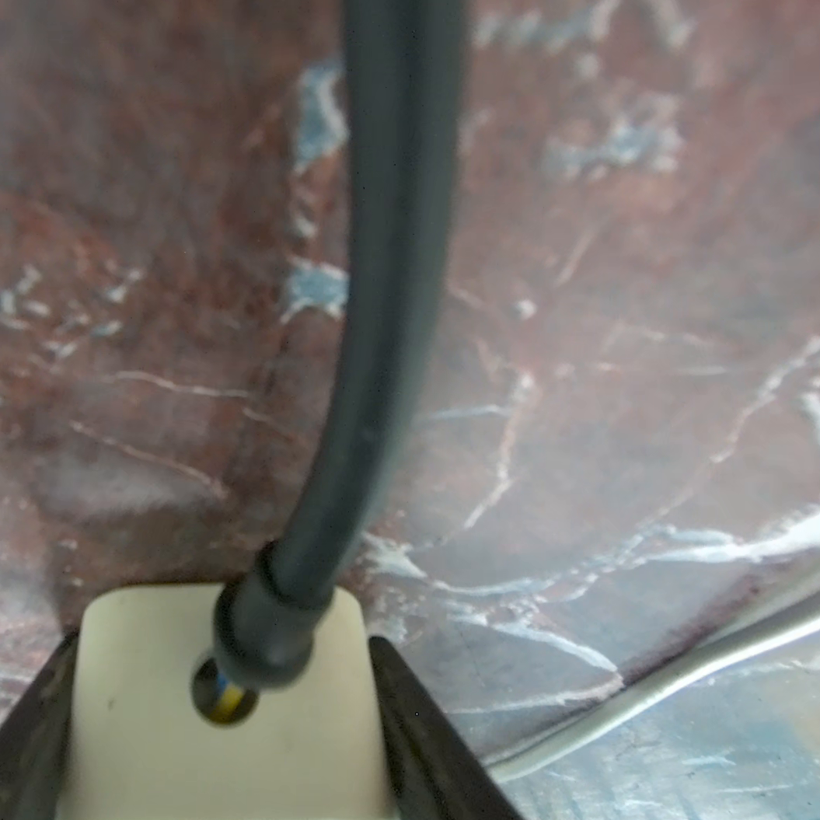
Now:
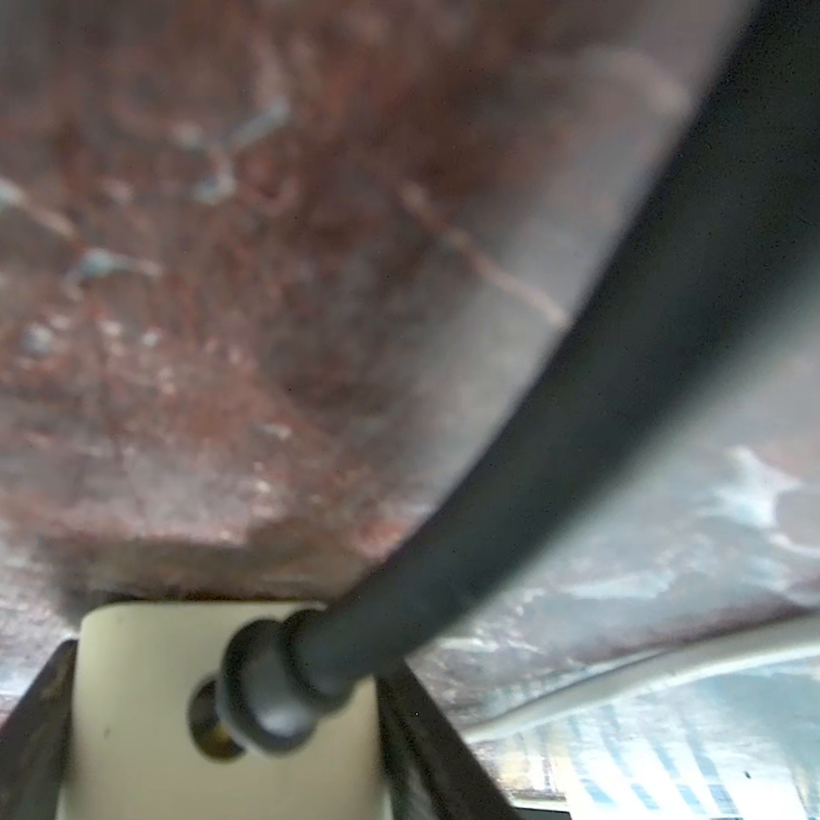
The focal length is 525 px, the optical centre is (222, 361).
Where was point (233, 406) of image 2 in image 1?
[35, 532]
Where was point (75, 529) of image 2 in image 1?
out of view
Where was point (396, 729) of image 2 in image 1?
on the gripper
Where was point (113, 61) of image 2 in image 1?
out of view
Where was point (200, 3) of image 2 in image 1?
out of view
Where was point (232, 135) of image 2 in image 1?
out of view
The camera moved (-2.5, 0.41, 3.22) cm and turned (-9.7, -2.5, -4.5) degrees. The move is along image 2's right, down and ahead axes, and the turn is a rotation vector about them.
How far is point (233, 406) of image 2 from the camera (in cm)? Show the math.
Match in image 1: (35, 532)
Lens distortion: small, but non-square pixels can throw off triangulation
Estimated depth ≈ 4.5 cm
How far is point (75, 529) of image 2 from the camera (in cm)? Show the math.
Match in image 1: out of view, so can't triangulate
Estimated depth ≈ 6.4 cm
